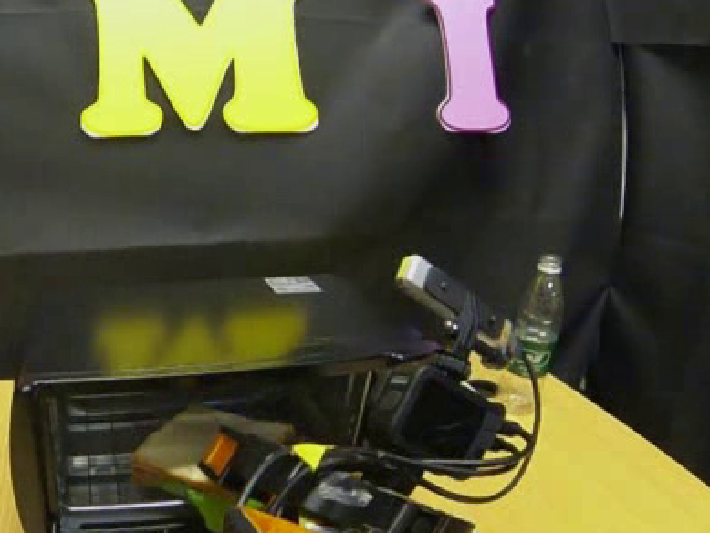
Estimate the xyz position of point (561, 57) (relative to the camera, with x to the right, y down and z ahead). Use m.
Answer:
(0.430, -0.417, 0.992)

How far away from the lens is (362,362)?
1.357 feet

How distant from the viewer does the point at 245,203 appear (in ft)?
2.512

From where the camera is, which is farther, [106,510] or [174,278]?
[174,278]

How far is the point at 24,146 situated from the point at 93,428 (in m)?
0.408

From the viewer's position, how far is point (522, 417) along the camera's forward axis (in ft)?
2.299

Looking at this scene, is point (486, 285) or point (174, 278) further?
point (486, 285)

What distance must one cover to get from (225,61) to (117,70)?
14.6 centimetres

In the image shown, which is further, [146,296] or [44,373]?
[146,296]

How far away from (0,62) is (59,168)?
0.575 ft

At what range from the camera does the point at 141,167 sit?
691mm

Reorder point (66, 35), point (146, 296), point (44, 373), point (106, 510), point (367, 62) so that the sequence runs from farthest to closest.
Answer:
point (367, 62) → point (66, 35) → point (146, 296) → point (106, 510) → point (44, 373)

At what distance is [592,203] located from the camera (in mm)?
1081

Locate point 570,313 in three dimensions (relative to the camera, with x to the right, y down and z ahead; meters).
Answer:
(0.441, 0.096, 1.104)

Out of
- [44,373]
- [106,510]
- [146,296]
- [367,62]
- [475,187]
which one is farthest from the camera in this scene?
[475,187]

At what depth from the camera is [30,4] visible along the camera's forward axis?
0.583 meters

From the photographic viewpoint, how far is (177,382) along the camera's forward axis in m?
0.352

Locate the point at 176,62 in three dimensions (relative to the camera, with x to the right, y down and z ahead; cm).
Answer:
(-21.2, -30.2, 69.1)

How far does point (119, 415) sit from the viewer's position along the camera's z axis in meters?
0.490

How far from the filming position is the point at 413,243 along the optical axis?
0.912m

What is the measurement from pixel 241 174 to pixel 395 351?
1.406 ft

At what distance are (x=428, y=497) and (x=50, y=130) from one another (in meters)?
0.639

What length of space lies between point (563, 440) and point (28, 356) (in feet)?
1.940
